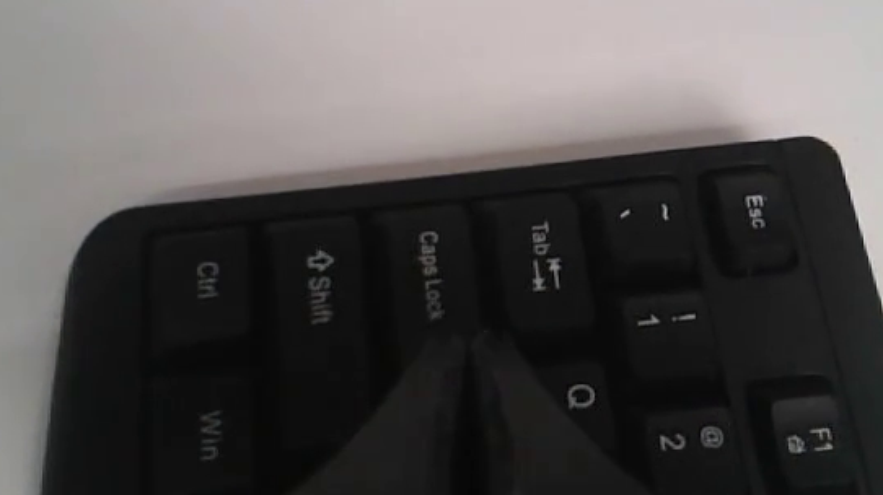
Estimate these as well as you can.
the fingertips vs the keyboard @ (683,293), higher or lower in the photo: lower
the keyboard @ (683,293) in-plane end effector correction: right 3.7 cm; up 1.3 cm
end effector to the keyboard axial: 2.1 cm
